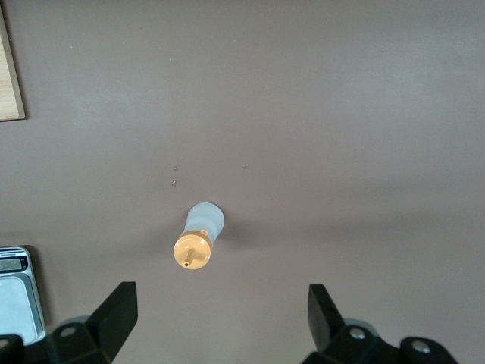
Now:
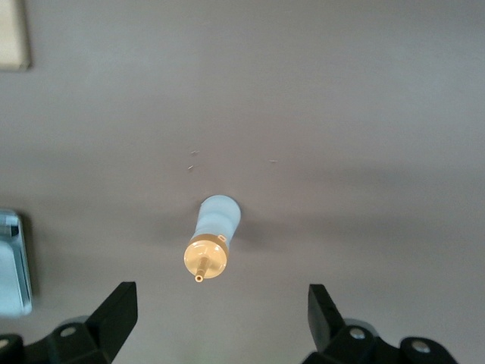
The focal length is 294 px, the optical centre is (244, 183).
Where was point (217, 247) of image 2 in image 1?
[202, 241]
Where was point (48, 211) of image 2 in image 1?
[53, 241]
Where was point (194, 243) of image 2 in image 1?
[181, 239]
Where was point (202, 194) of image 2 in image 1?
[187, 204]
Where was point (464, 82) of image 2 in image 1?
[391, 74]
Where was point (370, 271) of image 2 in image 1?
[349, 251]
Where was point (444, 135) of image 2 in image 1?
[385, 120]
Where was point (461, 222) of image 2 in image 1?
[419, 193]
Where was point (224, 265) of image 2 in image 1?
[209, 255]
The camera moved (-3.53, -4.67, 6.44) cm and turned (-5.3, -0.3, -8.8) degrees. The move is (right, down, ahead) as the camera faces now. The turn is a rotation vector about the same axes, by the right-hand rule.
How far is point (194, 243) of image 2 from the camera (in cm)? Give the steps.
Same point in image 1: (181, 239)
Lens distortion: small
Corrected for the turn = (181, 239) rotated by (5.3, 0.3, 8.8) degrees = (178, 201)
Shift in y = 201 - 243 = -42 px
Pixels from centre = 201 - 183 = 18 px
Depth = (focal length * move down - pixels from centre * move ahead) / shift = (294 * (-4.67) - 18 * 6.44) / (-42) = (-1372.98 - 115.92) / (-42) = -1488.9 / (-42) = 35.5 cm
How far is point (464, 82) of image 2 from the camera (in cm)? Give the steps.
Same point in image 1: (391, 74)
Lens distortion: small
Corrected for the turn = (391, 74) rotated by (5.3, 0.3, 8.8) degrees = (416, 67)
Shift in x = 416 - 464 = -48 px
Pixels from centre = 416 - 244 = 172 px
Depth = (focal length * move right - pixels from centre * move ahead) / shift = (294 * (-3.53) - 172 * 6.44) / (-48) = (-1037.82 - 1107.68) / (-48) = -2145.5 / (-48) = 44.7 cm
